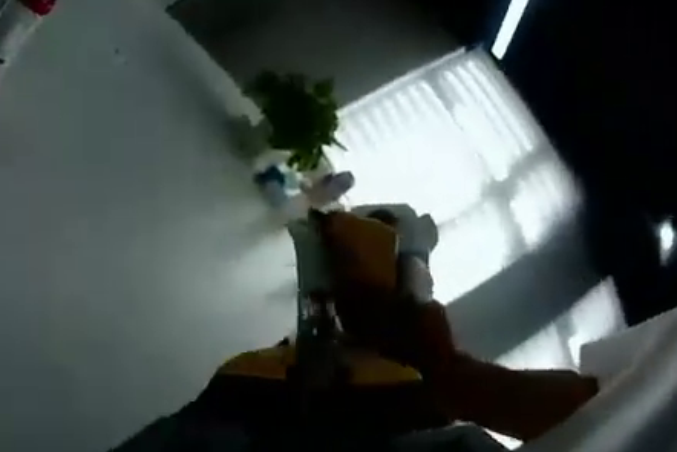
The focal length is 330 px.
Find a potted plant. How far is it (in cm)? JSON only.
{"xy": [299, 108], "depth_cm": 107.6}
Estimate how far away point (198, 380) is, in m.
0.31
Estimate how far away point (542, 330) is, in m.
2.04
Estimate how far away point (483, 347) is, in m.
2.12
